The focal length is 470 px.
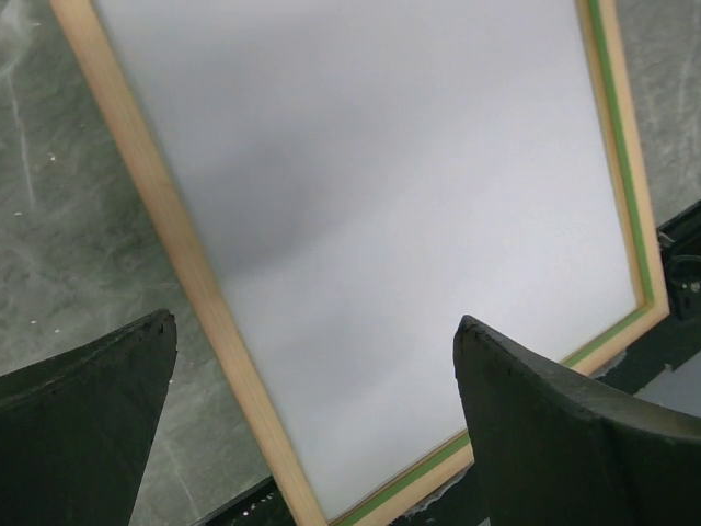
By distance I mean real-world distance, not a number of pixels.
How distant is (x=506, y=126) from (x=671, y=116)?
7.25 inches

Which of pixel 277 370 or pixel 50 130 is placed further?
pixel 277 370

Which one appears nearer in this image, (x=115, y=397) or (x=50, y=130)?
(x=115, y=397)

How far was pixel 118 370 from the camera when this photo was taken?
10.7 cm

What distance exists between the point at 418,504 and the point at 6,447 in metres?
0.298

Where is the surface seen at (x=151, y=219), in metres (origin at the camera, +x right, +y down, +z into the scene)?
(-0.092, -0.020, 0.214)

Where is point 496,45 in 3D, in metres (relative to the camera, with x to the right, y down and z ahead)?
(0.096, -0.143, 0.313)

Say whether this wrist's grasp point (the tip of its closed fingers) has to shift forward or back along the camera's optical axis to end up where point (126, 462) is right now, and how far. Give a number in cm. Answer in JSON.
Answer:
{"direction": "back", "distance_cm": 3.8}

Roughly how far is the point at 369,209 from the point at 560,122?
0.165 m

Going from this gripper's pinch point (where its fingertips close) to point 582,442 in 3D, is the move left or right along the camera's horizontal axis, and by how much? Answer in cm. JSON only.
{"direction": "right", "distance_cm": 4.7}

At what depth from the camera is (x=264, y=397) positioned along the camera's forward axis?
0.247 metres

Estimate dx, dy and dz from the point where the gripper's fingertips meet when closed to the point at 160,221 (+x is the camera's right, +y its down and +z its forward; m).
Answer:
(-0.076, -0.037, 0.066)

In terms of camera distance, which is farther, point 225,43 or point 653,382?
point 653,382

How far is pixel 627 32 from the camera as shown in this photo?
1.206ft

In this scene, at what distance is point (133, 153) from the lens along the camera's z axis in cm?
20.7

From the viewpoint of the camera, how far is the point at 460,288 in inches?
12.47

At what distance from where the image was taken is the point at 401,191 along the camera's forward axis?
0.293 metres

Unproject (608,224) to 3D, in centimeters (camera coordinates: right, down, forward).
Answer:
(19.8, -3.0, 36.9)

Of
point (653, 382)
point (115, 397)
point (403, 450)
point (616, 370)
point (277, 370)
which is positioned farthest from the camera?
point (653, 382)

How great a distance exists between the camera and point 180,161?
9.18 inches

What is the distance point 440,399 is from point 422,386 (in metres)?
0.018

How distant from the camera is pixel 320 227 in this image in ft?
0.890

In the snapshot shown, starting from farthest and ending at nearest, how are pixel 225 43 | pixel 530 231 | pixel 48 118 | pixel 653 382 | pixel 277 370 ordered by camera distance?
pixel 653 382 → pixel 530 231 → pixel 277 370 → pixel 225 43 → pixel 48 118

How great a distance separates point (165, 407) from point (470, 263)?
206mm

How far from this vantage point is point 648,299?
389 millimetres

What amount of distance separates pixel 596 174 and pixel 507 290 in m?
0.117

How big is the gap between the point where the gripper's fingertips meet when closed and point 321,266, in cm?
12.7
